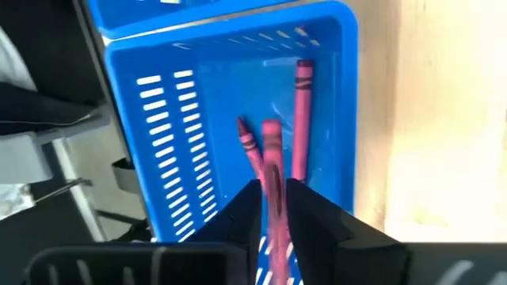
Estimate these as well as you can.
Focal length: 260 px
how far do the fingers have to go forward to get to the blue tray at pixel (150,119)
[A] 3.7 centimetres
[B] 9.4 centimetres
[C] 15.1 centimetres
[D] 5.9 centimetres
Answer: [A] 3.7 centimetres
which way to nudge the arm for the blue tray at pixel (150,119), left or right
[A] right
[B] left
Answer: [B] left
